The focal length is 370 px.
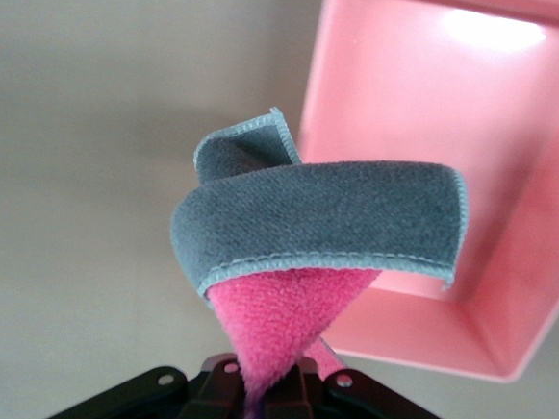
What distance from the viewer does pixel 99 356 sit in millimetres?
527

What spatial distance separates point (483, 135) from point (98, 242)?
1.405 ft

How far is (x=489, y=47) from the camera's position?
307 mm

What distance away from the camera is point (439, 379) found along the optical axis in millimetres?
482

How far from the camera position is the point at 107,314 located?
49.1cm

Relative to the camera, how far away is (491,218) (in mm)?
368

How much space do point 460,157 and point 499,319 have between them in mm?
168

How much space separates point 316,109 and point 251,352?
27.1 centimetres

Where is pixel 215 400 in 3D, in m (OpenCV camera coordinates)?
(-0.017, 0.051, 0.100)

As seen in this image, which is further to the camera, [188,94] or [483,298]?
[483,298]

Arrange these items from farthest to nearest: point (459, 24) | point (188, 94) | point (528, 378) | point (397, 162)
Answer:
point (528, 378) → point (188, 94) → point (459, 24) → point (397, 162)

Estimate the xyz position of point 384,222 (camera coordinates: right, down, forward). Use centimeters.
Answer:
(3.3, 0.4, 11.7)

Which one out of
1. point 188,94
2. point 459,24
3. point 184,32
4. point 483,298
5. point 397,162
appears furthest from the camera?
point 483,298

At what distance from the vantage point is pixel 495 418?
0.51m

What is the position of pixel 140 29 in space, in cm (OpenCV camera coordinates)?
(-12.4, -16.1, 33.3)

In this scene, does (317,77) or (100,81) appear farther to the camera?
(100,81)

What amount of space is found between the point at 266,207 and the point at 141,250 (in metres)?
0.35

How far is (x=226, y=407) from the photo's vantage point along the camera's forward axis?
94mm

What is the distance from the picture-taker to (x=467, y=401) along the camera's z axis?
49.6 centimetres

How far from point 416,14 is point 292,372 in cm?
30.5

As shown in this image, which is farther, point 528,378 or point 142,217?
point 528,378

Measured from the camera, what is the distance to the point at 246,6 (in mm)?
315
